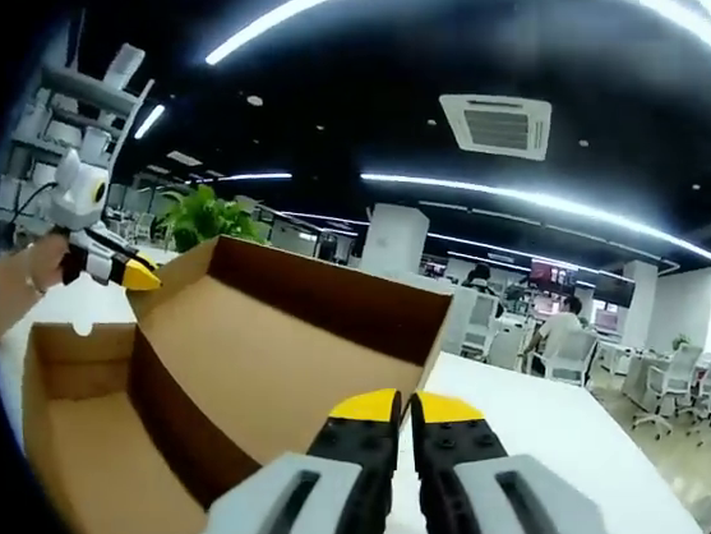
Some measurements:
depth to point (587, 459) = 21 cm
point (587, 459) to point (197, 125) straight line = 527 cm
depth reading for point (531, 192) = 295 cm
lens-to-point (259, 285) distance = 29 cm
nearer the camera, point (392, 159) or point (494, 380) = Point (494, 380)
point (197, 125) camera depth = 350 cm
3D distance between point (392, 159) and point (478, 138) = 143 cm
